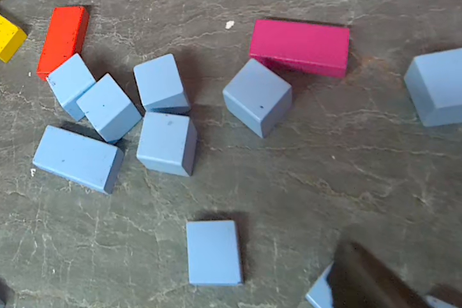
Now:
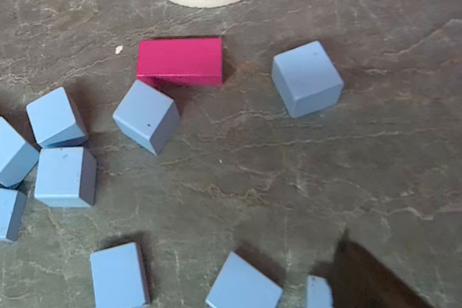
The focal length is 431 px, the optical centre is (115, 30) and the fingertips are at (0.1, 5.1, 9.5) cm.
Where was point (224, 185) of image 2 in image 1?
[335, 182]
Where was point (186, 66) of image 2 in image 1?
[305, 52]
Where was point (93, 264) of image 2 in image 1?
[188, 233]
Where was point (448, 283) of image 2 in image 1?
out of view
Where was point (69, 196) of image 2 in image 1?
[171, 162]
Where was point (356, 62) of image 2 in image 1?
out of view
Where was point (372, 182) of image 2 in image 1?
out of view
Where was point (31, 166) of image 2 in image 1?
[131, 125]
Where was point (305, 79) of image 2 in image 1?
[450, 87]
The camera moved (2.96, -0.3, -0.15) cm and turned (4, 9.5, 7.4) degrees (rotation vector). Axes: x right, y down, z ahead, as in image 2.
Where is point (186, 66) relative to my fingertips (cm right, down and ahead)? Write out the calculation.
Match in image 1: (305, 52)
Lens distortion: small
With the camera's turn undone = (305, 52) rotated by (-4, -9.5, -7.4) degrees = (229, 61)
Parallax in x = 229 - 186 = 43 px
Pixels from centre = 229 - 115 = 114 px
Depth = (focal length * move right - pixels from centre * move ahead) / parallax = (431 * 2.96 - 114 * (-0.15)) / 43 = (1275.76 - (-17.1)) / 43 = 1292.86 / 43 = 30.1 cm
Right of the camera: about 5.0 cm
Down from the camera: about 2.3 cm
Offset = (right, down, depth) - fingertips = (5.0, 2.3, 30.1) - (0.1, 5.1, 9.5) = (4.9, -2.8, 20.6) cm
Would closing now pinch that exact spot? no
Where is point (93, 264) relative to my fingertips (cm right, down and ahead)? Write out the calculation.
Match in image 1: (188, 233)
Lens distortion: small
With the camera's turn undone = (188, 233) rotated by (-4, -9.5, -7.4) degrees = (145, 260)
Parallax in x = 145 - 93 = 52 px
Pixels from centre = 145 - 115 = 30 px
Depth = (focal length * move right - pixels from centre * move ahead) / parallax = (431 * 2.96 - 30 * (-0.15)) / 52 = (1275.76 - (-4.5)) / 52 = 1280.26 / 52 = 24.6 cm
Right of the camera: about -1.2 cm
Down from the camera: about 12.5 cm
Offset = (right, down, depth) - fingertips = (-1.2, 12.5, 24.6) - (0.1, 5.1, 9.5) = (-1.3, 7.4, 15.1) cm
Would closing now pinch that exact spot? no
